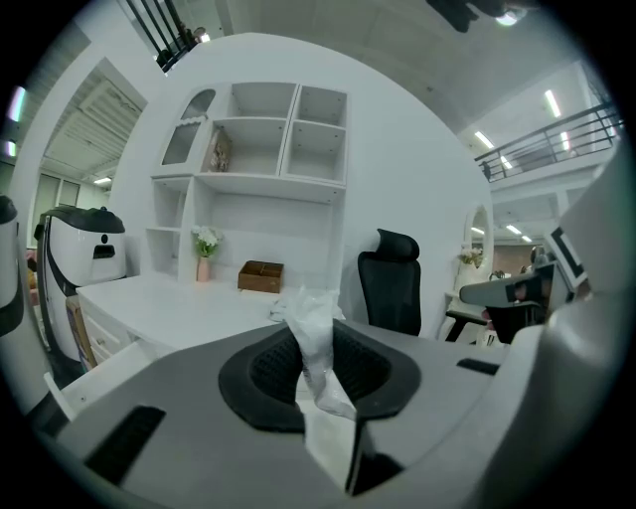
Between point (431, 220) and point (281, 286), the more distant from the lens is point (431, 220).
The estimated depth of point (282, 241) from the camera is 0.800 meters.
From the lens, point (354, 329) is about 0.092 meters away.
The Euclidean distance from point (354, 329) to point (210, 314) measures 0.458 meters.
The camera sees point (288, 248) at a depth of 0.805 meters.
The distance from point (281, 286) to point (288, 248) is 0.211 meters.
